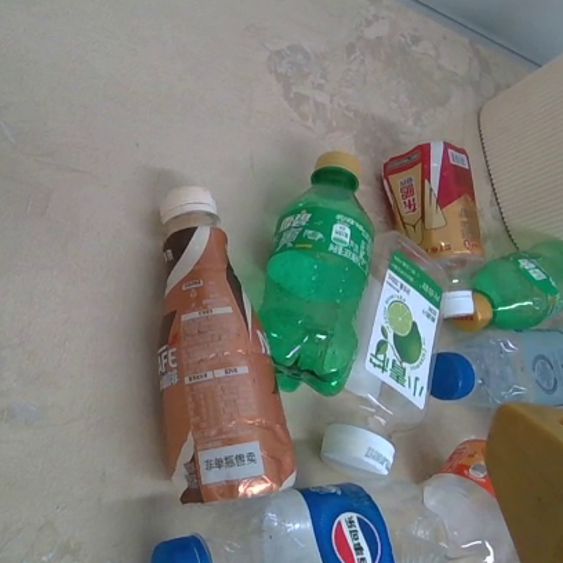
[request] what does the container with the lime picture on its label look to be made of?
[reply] It looks like clear plastic.
[request] width of the brown bottle at pixel (213, 377) (centimeters)? Number only.
[reply] 5.4
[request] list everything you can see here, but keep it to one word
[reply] Bottles
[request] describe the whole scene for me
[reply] A group of drink bottles lies on a worn, pale surface, including a brown one, two green ones and several clear ones, along with a crumpled red and gold container. A beige ribbed object sits at the upper right. Part of a yellowish-brown object, probably the gripper, shows at the lower right edge.
